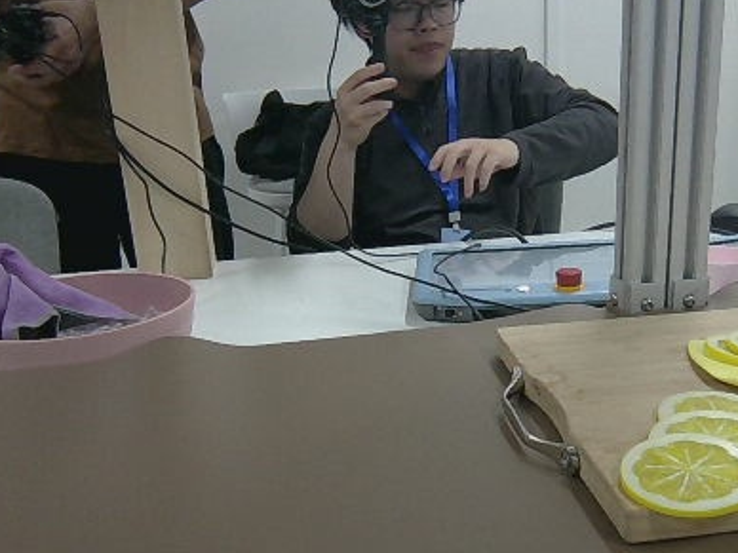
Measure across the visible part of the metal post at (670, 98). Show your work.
Actual size ≈ 6.4 cm
Opposite edges: (622, 96), (715, 100)
Apparent size = √((715 - 622)² + (100 - 96)²) = 93 px
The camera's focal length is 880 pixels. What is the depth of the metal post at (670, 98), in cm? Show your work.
Depth = focal length × actual size / apparent size = 880 × 6.4 / 93 = 60.6 cm
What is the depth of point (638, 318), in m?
0.592
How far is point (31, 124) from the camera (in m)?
1.455
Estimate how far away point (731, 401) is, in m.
0.449
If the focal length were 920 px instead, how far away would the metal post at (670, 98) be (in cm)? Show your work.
Depth = focal length × actual size / apparent size = 920 × 6.4 / 93 = 63.3 cm
